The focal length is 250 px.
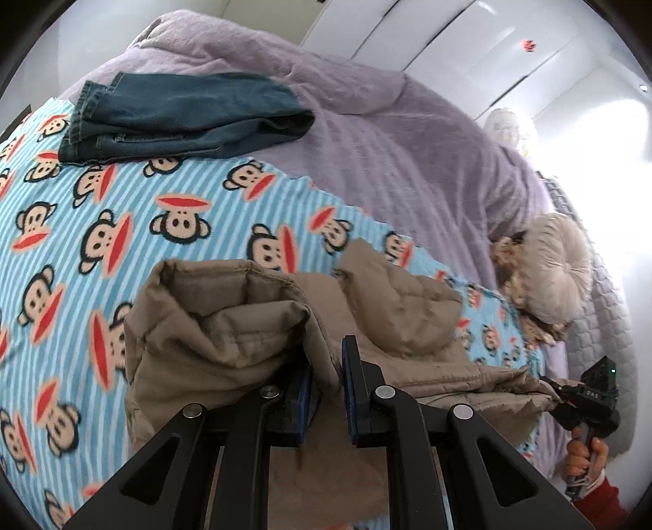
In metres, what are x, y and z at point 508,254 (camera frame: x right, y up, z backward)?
(0.614, 0.079, -0.693)

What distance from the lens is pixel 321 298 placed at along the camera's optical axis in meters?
0.279

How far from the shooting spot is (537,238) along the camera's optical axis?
557 mm

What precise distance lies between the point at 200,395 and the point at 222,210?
10.18 inches

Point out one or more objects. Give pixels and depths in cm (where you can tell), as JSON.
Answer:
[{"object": "red sleeve", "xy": [602, 501]}, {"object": "quilted grey headboard", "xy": [611, 326]}, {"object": "tan padded jacket", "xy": [228, 326], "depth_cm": 8.9}, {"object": "monkey-print blanket", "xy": [82, 228]}, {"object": "lilac bedspread", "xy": [387, 135], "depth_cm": 65.0}]

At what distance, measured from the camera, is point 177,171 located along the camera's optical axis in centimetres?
27.5

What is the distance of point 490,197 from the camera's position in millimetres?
659

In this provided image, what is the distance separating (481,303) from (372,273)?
1.366ft

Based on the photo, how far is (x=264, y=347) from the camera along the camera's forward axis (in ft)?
0.306

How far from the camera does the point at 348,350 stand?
10.0 cm

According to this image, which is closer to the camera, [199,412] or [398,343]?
[199,412]

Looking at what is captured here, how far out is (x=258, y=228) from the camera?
0.309m

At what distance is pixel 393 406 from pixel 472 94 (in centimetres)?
230.8

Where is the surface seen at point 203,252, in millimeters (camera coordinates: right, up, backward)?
(-141, 28, -260)

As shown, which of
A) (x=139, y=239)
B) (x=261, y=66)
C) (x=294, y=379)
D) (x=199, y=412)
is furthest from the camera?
(x=261, y=66)

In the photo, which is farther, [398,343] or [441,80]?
[441,80]

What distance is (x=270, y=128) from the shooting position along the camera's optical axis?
14.89 inches

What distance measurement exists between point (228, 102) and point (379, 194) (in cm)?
34.5
